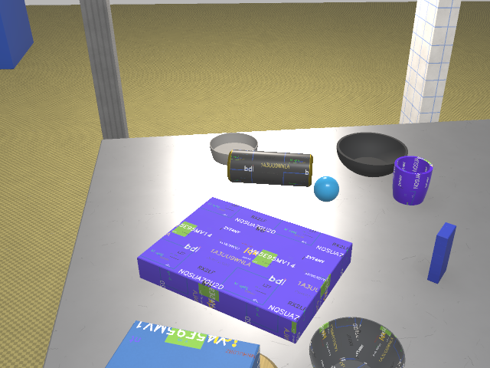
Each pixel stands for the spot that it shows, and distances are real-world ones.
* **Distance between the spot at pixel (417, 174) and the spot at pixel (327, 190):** 13.6cm
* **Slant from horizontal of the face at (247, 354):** 0°
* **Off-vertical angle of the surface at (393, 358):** 25°
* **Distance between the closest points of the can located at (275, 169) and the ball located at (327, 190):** 1.1cm
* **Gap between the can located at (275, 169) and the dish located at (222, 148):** 1.6cm
